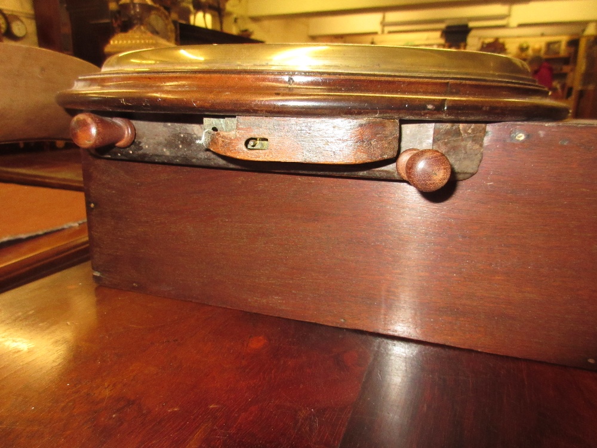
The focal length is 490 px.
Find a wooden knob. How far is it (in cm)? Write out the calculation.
Location: (101, 131)
Endpoints: (70, 129), (134, 134)
Apparent size = sqrt((134 - 70)^2 + (134 - 129)^2) = 64 px
Real size ≈ 4.7 cm
Distance = focal length * real size / apparent size = 490 * 4.7 / 64 = 36.0 cm
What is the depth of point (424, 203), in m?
0.347
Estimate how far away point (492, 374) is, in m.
0.348
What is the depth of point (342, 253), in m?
0.374
